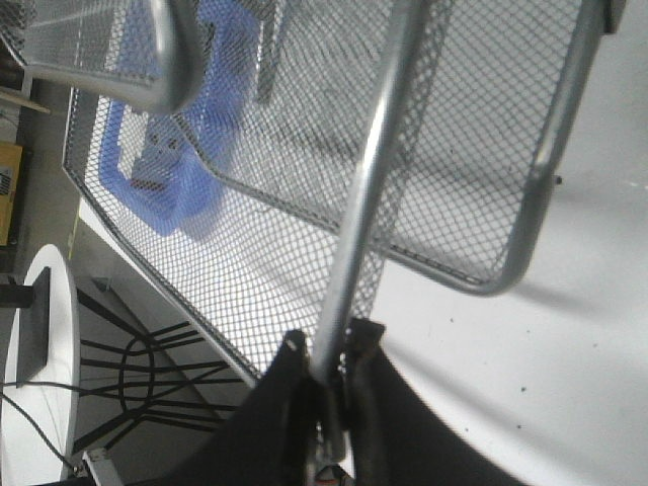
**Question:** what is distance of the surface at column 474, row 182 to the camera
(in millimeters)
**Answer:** I'd estimate 224 mm.

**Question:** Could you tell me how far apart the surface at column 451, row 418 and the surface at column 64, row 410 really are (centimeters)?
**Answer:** Roughly 86.9 cm.

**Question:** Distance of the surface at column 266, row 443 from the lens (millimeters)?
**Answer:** About 71 mm from the camera.

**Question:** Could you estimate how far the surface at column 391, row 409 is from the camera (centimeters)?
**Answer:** Maybe 7.9 cm.

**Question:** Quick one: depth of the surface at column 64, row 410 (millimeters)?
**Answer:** 886 mm, roughly.

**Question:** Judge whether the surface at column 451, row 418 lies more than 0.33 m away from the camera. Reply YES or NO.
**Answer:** NO

